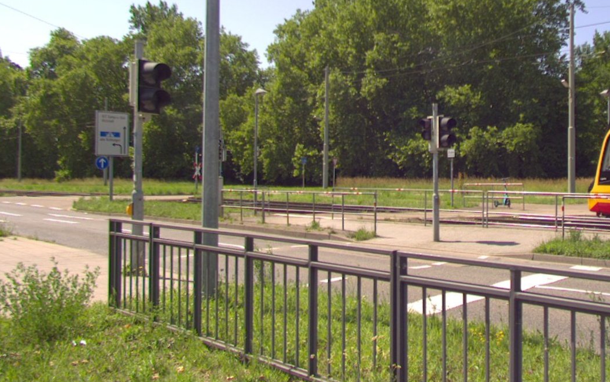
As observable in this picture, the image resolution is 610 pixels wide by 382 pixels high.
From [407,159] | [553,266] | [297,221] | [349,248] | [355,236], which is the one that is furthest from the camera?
[407,159]

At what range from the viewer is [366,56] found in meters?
54.4

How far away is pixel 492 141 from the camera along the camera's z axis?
48056 mm

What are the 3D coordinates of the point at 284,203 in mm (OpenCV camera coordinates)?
(-1043, 621, 32427)

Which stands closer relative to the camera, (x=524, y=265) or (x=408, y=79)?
(x=524, y=265)

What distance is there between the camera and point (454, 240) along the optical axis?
13786 millimetres

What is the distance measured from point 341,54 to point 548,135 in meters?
21.5

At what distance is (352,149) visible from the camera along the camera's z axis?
180 feet

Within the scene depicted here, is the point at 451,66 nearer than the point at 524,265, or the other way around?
the point at 524,265

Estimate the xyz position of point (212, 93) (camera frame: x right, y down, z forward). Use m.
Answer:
(-0.92, -0.97, 6.07)

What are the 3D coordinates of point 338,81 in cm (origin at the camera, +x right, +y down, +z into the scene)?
(325, -1022, 5520)

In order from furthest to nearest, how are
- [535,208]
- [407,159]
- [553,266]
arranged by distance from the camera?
[407,159]
[535,208]
[553,266]

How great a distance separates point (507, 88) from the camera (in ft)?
169

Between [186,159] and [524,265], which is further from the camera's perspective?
[186,159]

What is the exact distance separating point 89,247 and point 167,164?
6998 cm

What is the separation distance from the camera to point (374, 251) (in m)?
12.9

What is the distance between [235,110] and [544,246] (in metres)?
61.8

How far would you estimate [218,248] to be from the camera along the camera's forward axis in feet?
44.4

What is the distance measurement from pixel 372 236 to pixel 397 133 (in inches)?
1620

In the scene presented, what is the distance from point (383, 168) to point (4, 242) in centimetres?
4308

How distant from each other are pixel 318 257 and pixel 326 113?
39021 mm

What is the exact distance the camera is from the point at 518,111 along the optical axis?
4980cm

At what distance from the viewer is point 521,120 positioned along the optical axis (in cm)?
4866
